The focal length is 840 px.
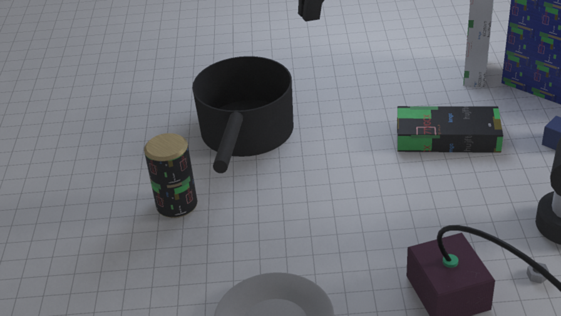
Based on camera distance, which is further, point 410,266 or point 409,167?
point 409,167

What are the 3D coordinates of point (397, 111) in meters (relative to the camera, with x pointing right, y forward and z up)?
(0.201, 1.448, 0.079)

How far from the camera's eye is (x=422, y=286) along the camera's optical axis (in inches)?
44.09

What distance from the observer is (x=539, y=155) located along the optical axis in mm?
1371

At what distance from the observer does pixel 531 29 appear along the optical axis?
1.44m

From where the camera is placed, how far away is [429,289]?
1098 mm

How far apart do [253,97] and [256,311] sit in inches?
20.04

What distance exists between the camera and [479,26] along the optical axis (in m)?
1.46

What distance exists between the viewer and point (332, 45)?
1683 millimetres

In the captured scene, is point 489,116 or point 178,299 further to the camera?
point 489,116

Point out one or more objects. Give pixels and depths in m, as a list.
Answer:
- box (449, 129): 1.380 m
- pot (243, 93): 1.535 m
- can (171, 175): 1.253 m

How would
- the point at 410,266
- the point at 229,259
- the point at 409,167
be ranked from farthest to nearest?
the point at 409,167 → the point at 229,259 → the point at 410,266

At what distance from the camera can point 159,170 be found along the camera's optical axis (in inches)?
49.11

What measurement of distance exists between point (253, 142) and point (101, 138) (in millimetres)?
286

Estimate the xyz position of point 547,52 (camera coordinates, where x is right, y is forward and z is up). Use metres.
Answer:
(0.457, 1.438, 0.181)

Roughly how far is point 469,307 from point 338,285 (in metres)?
0.18

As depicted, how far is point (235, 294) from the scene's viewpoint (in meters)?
1.16

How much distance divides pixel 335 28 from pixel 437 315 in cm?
80.0
